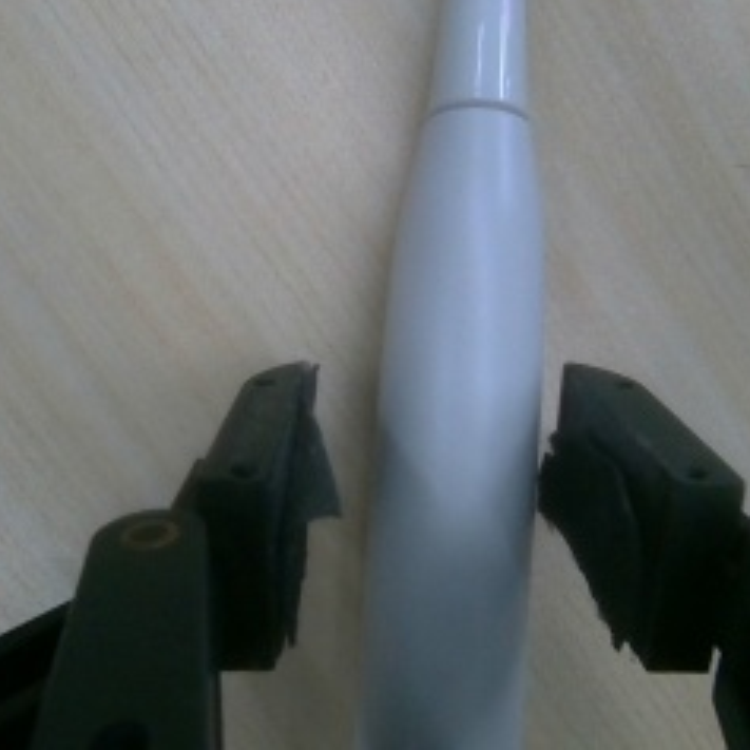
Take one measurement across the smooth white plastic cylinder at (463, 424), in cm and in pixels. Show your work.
Physical span: about 2.0 cm
Opposite edges: (381, 420), (536, 428)
Span in the image = sqrt((536 - 381)^2 + (428 - 420)^2) = 155 px
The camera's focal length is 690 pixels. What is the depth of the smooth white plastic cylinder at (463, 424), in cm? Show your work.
Distance = focal length * physical span / span in the image = 690 * 2.0 / 155 = 8.9 cm
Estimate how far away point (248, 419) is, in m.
0.080
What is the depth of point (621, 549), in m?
0.077
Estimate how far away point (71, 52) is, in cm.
11.3
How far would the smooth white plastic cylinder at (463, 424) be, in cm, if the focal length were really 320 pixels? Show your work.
Distance = focal length * physical span / span in the image = 320 * 2.0 / 155 = 4.1 cm
